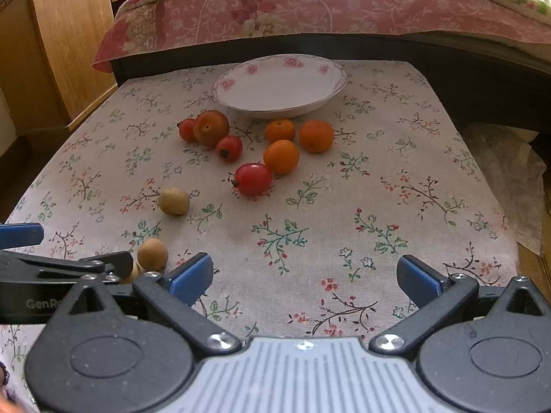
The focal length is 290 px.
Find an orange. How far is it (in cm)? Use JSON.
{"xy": [281, 156], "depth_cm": 27.1}
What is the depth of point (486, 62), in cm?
43.6
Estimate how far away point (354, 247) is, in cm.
22.3
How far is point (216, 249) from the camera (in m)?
0.228
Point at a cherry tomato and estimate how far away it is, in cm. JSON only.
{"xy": [253, 177], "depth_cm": 25.4}
